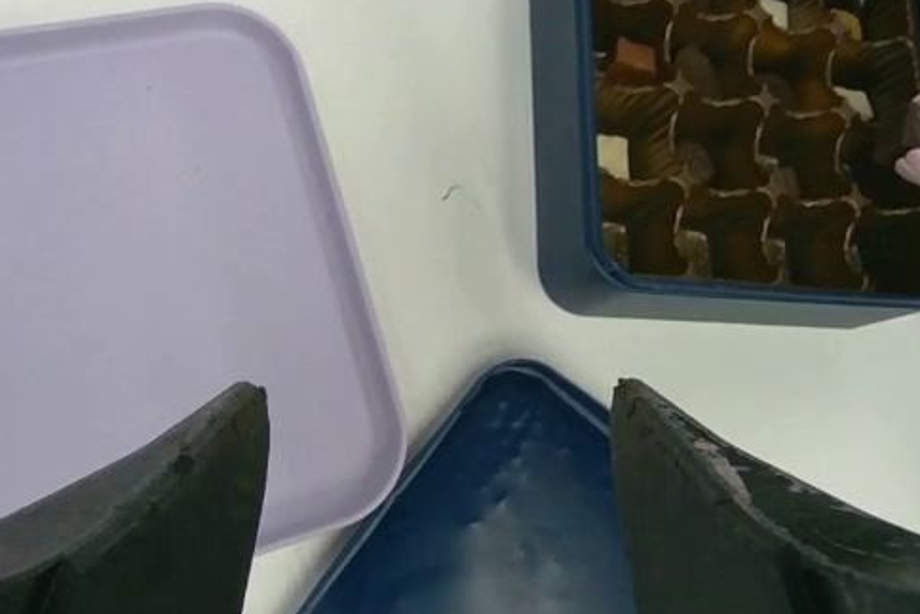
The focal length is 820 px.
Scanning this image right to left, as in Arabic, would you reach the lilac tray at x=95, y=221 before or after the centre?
after
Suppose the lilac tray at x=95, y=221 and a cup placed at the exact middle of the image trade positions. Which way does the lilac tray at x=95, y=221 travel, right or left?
right
